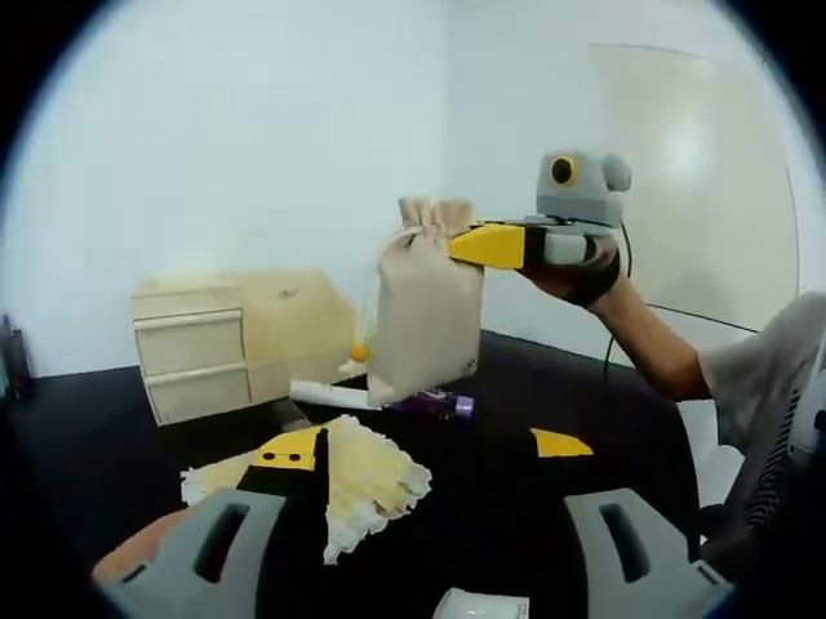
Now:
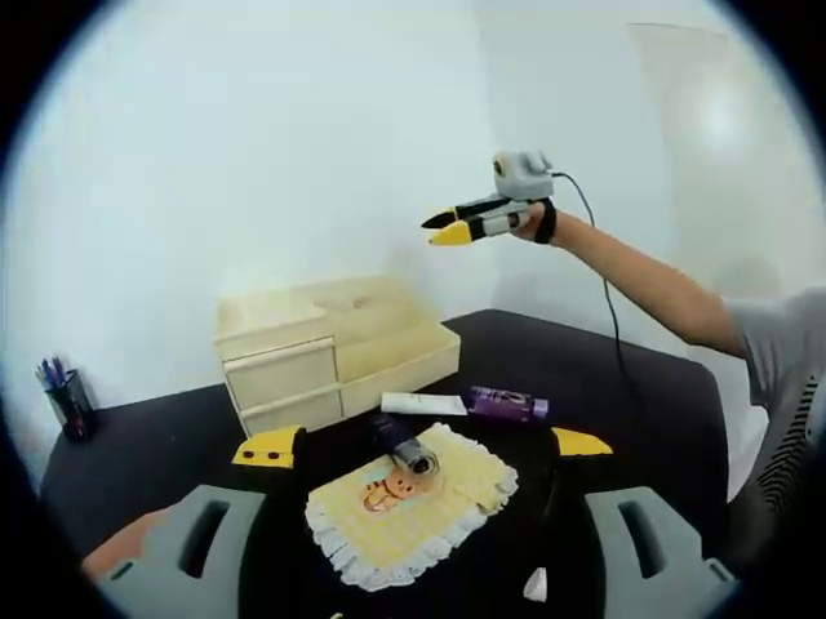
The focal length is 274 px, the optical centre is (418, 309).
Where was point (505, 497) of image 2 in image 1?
[413, 499]
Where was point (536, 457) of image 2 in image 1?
[454, 457]
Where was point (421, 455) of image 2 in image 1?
hidden
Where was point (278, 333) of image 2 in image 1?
[186, 298]
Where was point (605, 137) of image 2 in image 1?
[555, 146]
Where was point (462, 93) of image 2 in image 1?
[418, 100]
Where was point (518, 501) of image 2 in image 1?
[430, 505]
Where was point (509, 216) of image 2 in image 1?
moved
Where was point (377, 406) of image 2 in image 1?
[286, 394]
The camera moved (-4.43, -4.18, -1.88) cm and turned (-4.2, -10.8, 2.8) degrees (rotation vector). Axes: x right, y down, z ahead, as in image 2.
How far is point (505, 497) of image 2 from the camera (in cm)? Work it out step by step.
In image 1: (413, 499)
Lens distortion: too large to triangulate
Depth ≈ 20.1 cm
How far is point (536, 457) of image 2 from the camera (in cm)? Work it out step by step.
In image 1: (454, 457)
Lens distortion: too large to triangulate
Depth ≈ 25.4 cm
